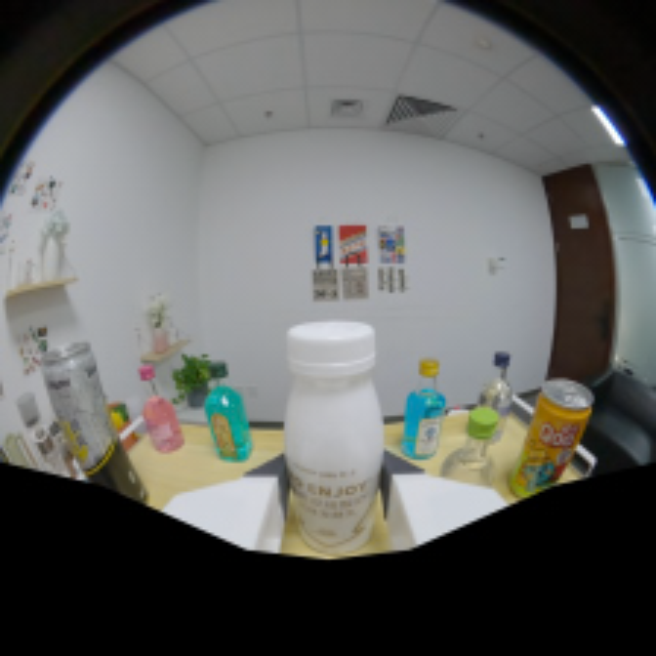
(1) Estimate the camera's range to pixel 344,197.
Solution: roughly 1.8m
(2) Estimate the camera's range to pixel 153,279.
Solution: roughly 1.2m
(3) Estimate the camera's range to pixel 180,203.
Solution: roughly 1.4m
(4) Estimate the camera's range to pixel 200,174.
Solution: roughly 1.7m
(5) Estimate the camera's range to pixel 361,191.
Solution: roughly 1.8m
(6) Estimate the camera's range to pixel 475,232.
Solution: roughly 1.8m
(7) distance from pixel 200,174 to pixel 475,232?
Solution: roughly 2.4m
